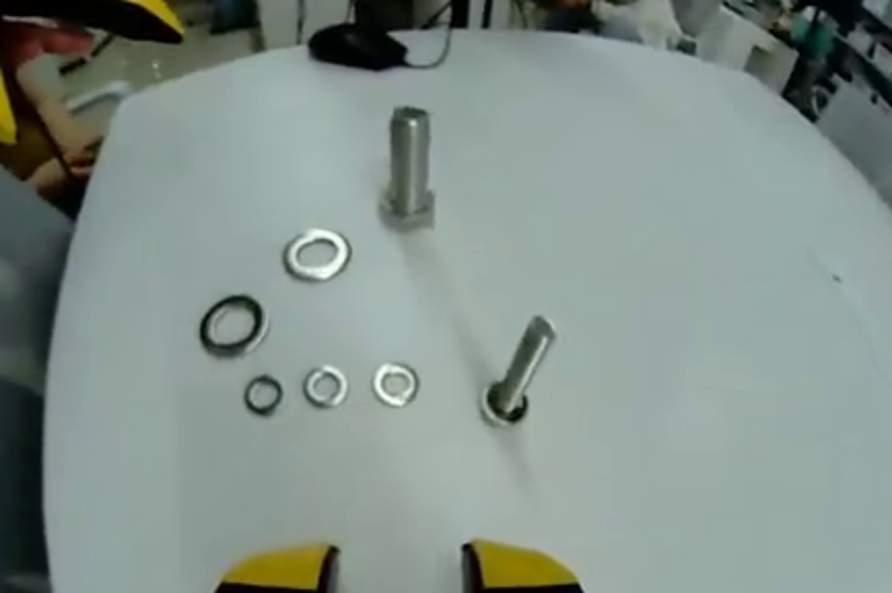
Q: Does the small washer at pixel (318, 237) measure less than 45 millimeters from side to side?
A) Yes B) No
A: A) Yes
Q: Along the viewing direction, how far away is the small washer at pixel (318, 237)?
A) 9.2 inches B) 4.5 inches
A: A) 9.2 inches
